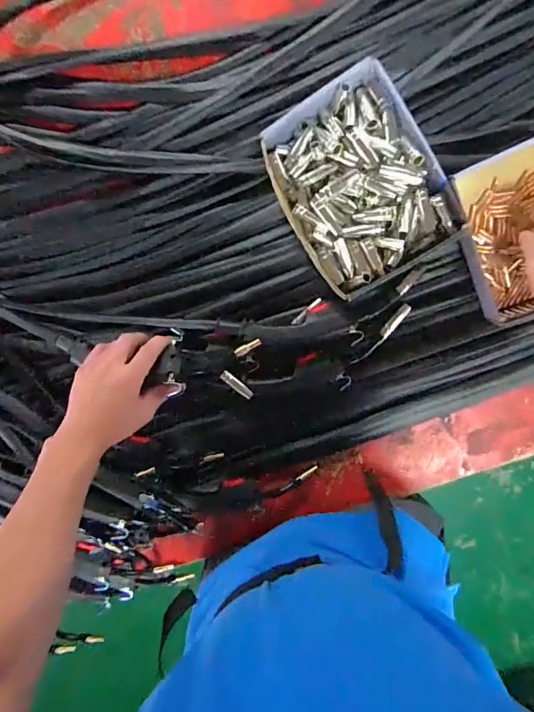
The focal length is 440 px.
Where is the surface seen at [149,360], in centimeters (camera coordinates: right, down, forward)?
(-14.3, 0.5, 53.3)

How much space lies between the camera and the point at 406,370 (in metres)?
0.66

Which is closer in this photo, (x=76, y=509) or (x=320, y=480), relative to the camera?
(x=76, y=509)

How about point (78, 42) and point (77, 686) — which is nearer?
point (78, 42)

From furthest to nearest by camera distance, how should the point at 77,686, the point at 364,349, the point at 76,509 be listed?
the point at 77,686, the point at 364,349, the point at 76,509

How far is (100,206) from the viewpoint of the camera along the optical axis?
0.72m

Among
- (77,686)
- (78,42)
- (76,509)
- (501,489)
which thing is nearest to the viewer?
(76,509)

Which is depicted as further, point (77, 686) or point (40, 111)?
point (77, 686)

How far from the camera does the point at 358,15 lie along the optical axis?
0.61m

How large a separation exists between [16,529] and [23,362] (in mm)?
336

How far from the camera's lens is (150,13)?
674 mm

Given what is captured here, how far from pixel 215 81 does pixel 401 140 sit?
30.6 centimetres

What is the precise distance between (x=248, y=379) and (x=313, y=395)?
0.10m

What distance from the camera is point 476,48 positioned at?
595 mm

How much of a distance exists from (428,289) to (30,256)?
62.8 centimetres

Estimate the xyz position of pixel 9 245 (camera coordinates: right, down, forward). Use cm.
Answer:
(-42.7, -18.4, 72.8)

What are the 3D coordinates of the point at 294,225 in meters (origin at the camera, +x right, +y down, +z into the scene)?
(0.037, -0.174, 0.585)

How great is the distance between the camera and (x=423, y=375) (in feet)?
2.15

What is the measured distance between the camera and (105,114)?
2.303 ft

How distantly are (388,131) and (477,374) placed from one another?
355 mm

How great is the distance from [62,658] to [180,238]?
0.77m

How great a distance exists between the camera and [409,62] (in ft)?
2.02

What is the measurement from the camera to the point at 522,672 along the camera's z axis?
1472mm
